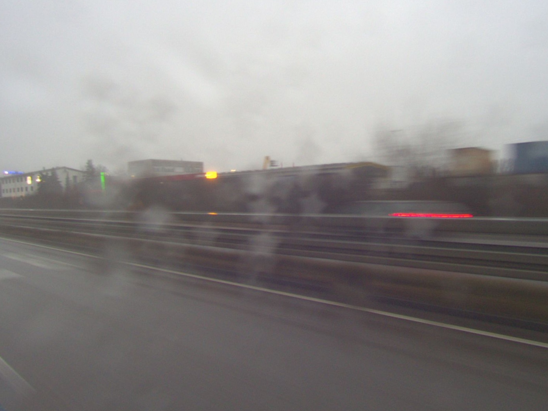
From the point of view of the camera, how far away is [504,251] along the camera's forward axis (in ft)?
16.2

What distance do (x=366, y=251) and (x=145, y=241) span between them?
8616mm

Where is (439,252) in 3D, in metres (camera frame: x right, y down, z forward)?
(2.34, 0.64, 5.46)

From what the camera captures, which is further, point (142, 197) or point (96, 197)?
point (96, 197)

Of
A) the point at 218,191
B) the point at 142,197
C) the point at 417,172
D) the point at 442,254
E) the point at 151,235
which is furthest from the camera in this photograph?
the point at 142,197

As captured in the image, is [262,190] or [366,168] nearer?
[366,168]

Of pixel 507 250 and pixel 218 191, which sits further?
pixel 218 191

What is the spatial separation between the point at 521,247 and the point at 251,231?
212 inches

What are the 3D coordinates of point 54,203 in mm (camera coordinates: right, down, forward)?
(-32160, -265, 58490)

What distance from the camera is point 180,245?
11617mm

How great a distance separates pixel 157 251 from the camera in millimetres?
10473

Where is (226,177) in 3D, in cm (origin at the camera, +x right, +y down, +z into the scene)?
(-766, -440, 6266)

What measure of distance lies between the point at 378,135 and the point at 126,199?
97.0 feet

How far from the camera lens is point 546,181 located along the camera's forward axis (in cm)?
1954

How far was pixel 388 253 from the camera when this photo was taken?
6.04 m

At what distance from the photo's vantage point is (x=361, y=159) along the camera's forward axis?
24.0 meters

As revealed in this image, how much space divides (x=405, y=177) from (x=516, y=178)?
591 centimetres

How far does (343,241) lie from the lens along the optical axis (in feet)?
21.5

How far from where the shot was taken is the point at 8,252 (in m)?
12.2

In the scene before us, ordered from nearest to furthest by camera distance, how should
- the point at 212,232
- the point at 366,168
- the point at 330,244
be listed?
the point at 330,244
the point at 212,232
the point at 366,168

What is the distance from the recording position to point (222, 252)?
11.2 meters

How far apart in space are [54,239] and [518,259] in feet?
50.0

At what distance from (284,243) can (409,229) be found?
237cm
